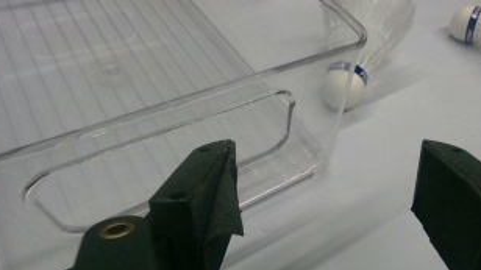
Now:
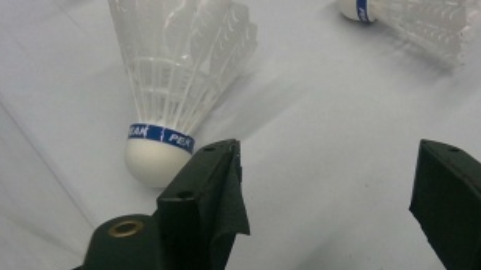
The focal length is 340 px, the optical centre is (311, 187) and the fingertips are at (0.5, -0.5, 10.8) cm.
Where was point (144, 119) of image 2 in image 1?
[344, 59]
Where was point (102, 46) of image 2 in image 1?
[285, 26]
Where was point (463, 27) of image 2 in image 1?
out of view
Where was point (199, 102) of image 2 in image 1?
[377, 56]
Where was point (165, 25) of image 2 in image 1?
[374, 4]
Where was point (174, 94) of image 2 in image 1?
[368, 46]
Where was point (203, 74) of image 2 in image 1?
[385, 40]
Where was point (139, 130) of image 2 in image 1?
[340, 65]
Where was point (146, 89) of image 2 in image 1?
[349, 41]
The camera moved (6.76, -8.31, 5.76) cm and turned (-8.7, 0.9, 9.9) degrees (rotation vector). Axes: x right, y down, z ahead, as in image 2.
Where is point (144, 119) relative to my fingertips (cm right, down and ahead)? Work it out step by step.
Match in image 1: (344, 59)
Lens distortion: small
With the camera's turn undone = (344, 59) rotated by (8.7, -0.9, -9.9) degrees = (312, -7)
Shift in x = 312 − 144 = 168 px
Pixels from centre = 312 − 311 = 1 px
Depth = (focal length × move right − pixels from centre × move ahead) ÷ shift = (340 × 6.76 − 1 × 5.76) ÷ 168 = (2298.4 − 5.76) ÷ 168 = 2292.64 ÷ 168 = 13.6 cm
Right of the camera = (x − centre x) × depth ÷ focal length = (144 − 311) × 13.6 ÷ 340 = -6.7 cm
Down from the camera = (y − centre y) × depth ÷ focal length = (119 − 187) × 13.6 ÷ 340 = -2.7 cm
Offset = (right, down, depth) − fingertips = (-6.7, -2.7, 13.6) − (0.5, -0.5, 10.8) = (-7.2, -2.2, 2.8) cm
Is that point where the fingertips would close? no
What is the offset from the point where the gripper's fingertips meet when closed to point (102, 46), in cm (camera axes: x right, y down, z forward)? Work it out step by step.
Match in image 1: (285, 26)
Lens distortion: small
With the camera's turn undone = (285, 26) rotated by (8.7, -0.9, -9.9) degrees = (243, -35)
Shift in x = 243 − 102 = 141 px
Pixels from centre = 243 − 311 = -68 px
Depth = (focal length × move right − pixels from centre × move ahead) ÷ shift = (340 × 6.76 − (-68) × 5.76) ÷ 141 = (2298.4 − (-391.68)) ÷ 141 = 2690.08 ÷ 141 = 19.1 cm
Right of the camera ≈ -11.9 cm
Down from the camera ≈ -8.1 cm
Offset = (right, down, depth) − fingertips = (-11.9, -8.1, 19.1) − (0.5, -0.5, 10.8) = (-12.4, -7.6, 8.3) cm
Is that point where the fingertips would close? no
